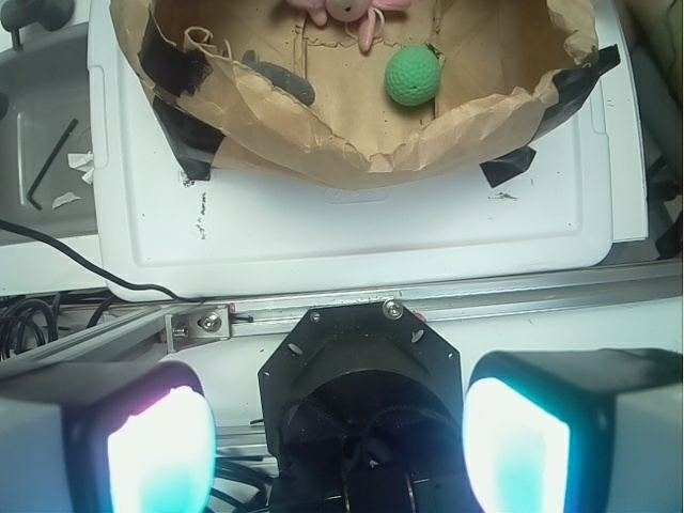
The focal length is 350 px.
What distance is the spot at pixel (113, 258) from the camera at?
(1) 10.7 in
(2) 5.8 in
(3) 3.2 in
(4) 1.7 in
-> 1
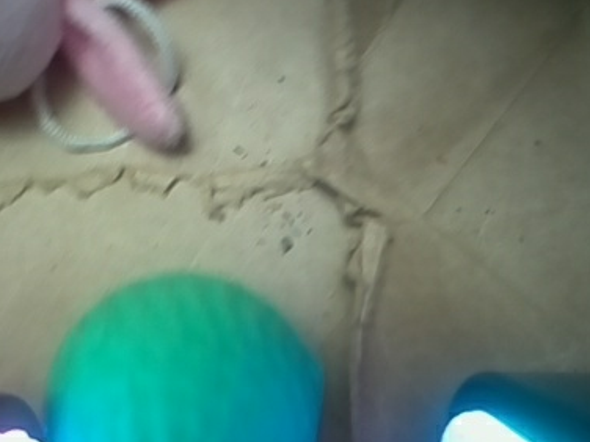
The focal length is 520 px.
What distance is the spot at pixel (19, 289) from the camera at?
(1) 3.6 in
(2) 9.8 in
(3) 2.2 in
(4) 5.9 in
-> 1
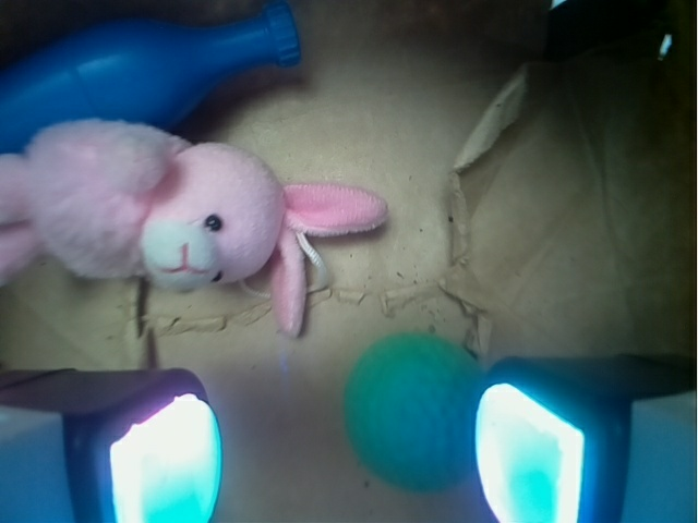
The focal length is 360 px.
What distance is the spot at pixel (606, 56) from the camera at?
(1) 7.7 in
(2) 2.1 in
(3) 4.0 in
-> 3
